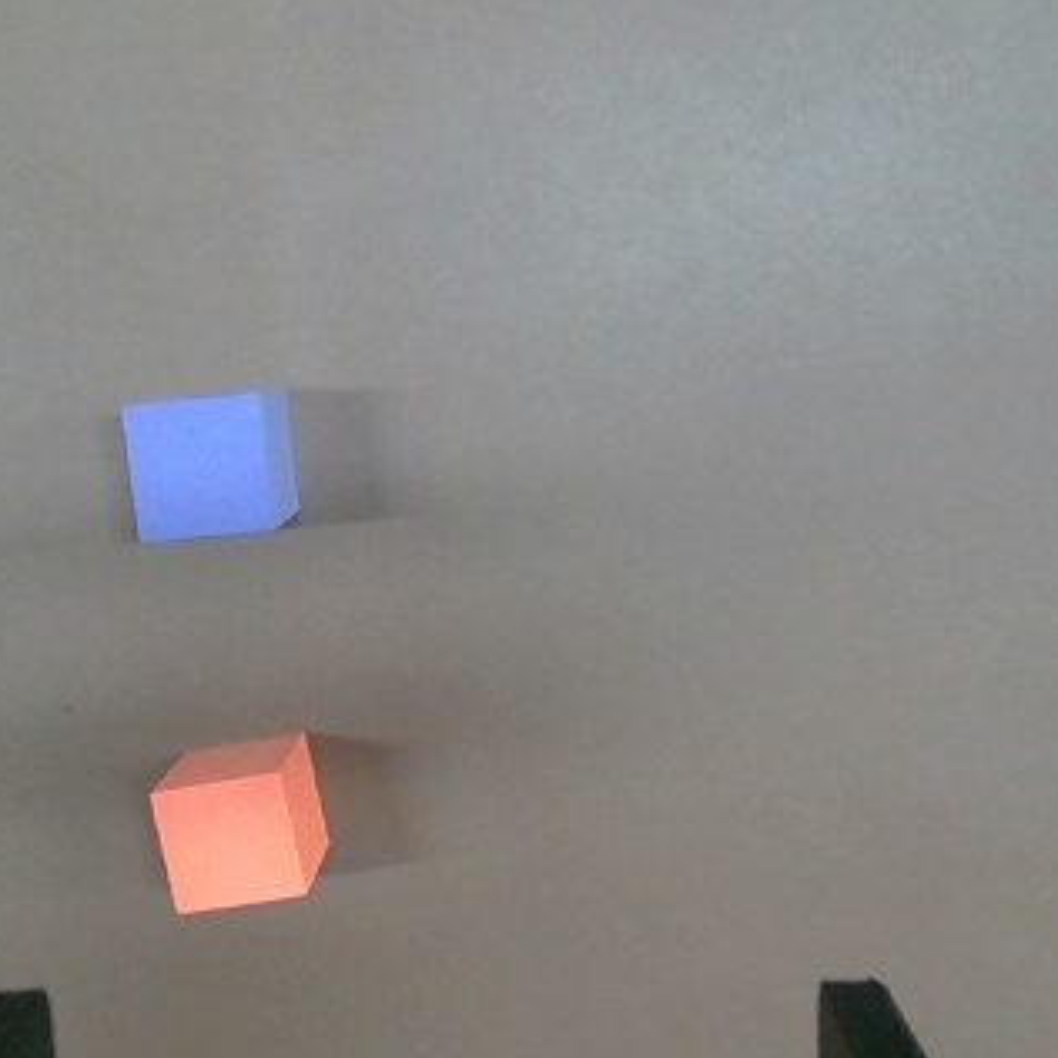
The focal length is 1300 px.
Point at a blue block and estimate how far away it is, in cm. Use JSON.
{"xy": [205, 453], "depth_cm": 56.1}
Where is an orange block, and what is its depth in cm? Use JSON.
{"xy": [236, 811], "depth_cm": 59.1}
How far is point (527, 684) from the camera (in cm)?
63.8
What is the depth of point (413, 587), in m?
0.631
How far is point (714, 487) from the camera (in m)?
0.617
